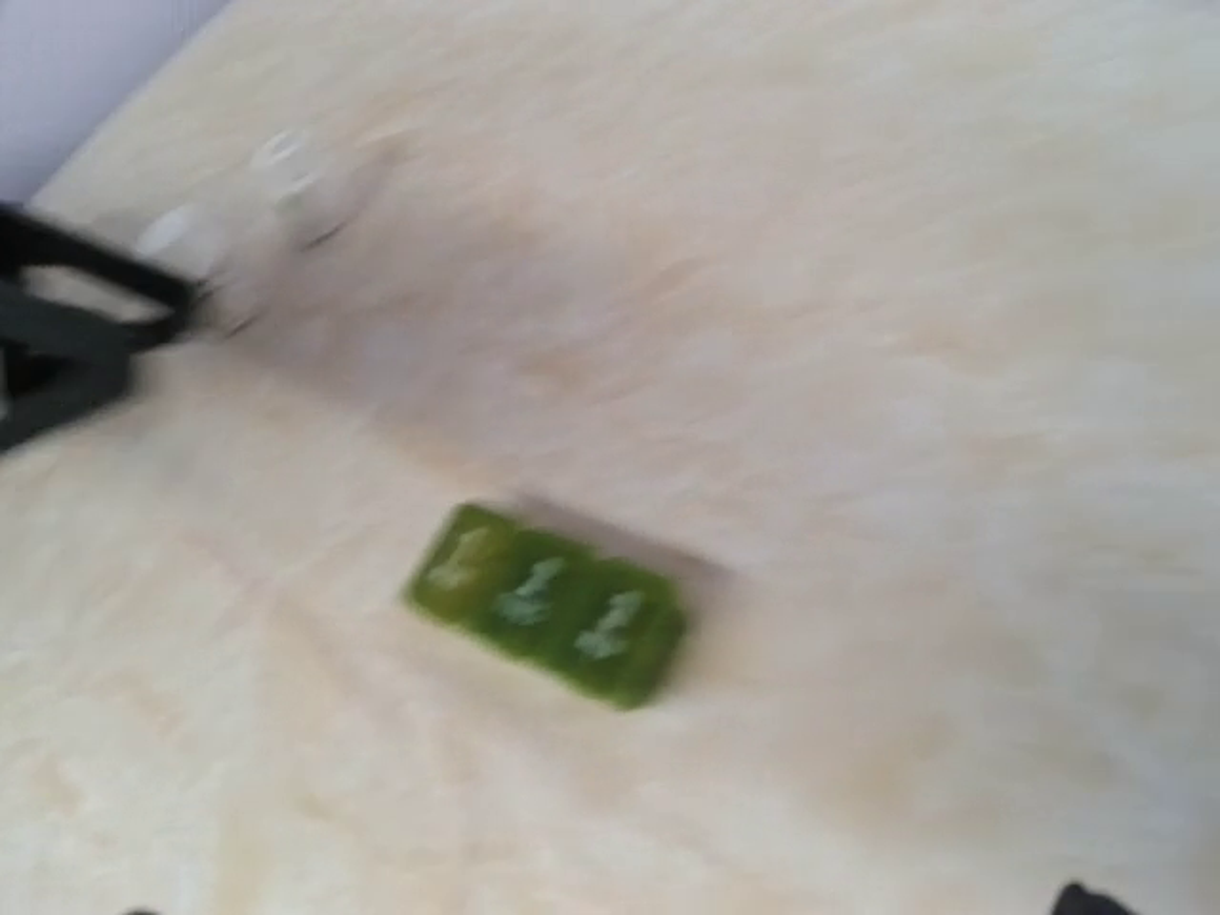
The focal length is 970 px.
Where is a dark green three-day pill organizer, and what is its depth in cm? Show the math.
Location: (527, 589)
Edges: (524, 659), (576, 542)
Apparent size = sqrt((576 - 524)^2 + (659 - 542)^2) = 128 px
Actual size ≈ 3.9 cm
Depth = focal length * actual size / apparent size = 970 * 3.9 / 128 = 29.6 cm
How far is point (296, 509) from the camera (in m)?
0.379
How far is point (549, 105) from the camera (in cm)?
46.6
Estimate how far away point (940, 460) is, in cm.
29.4
